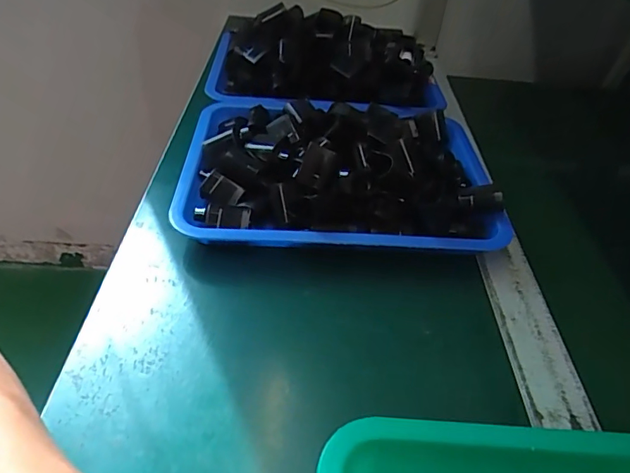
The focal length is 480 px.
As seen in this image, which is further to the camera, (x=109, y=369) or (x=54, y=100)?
(x=54, y=100)

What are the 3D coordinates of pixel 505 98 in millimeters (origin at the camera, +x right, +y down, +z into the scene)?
(394, -285, 995)

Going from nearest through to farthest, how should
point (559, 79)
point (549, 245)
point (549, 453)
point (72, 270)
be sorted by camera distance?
1. point (549, 453)
2. point (559, 79)
3. point (549, 245)
4. point (72, 270)

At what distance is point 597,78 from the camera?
3.211 ft

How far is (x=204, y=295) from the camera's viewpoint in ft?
1.38

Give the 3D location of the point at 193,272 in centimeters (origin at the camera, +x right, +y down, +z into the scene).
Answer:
(-11.1, 3.3, 44.1)

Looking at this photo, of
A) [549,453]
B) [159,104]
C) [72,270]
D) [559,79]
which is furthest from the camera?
[72,270]

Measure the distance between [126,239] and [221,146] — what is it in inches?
5.69

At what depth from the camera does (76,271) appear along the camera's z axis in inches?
56.86

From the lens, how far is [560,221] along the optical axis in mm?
1190

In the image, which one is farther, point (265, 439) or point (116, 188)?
point (116, 188)

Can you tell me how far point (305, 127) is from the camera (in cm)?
56.0

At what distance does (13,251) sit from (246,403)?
1332 mm

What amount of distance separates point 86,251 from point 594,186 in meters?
1.36

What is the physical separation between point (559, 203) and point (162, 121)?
3.201 ft

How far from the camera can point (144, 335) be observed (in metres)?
0.38

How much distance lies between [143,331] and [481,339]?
0.28m

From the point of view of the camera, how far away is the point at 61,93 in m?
1.13

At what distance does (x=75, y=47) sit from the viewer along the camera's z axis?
1052 mm

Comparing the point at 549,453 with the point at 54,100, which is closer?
the point at 549,453

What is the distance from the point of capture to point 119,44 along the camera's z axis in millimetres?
1018

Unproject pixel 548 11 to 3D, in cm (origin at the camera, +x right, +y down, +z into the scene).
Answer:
(54.8, -52.9, 112.8)

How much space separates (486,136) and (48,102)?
40.51 inches
